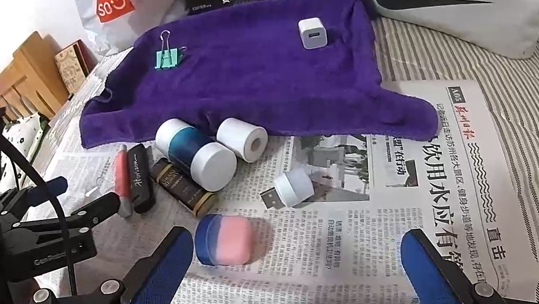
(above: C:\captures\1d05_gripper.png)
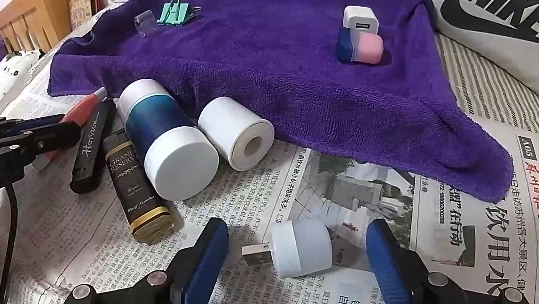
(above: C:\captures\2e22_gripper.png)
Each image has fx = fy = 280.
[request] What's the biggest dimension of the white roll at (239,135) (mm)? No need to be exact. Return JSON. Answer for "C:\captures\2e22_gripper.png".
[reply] {"answer_mm": 40}
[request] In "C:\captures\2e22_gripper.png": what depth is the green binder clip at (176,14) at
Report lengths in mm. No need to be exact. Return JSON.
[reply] {"answer_mm": 255}
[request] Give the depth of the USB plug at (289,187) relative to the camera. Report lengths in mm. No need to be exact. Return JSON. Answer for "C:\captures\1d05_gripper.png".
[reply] {"answer_mm": 181}
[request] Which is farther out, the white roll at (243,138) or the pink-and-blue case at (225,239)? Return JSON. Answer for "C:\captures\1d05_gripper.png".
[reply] {"answer": "white roll"}
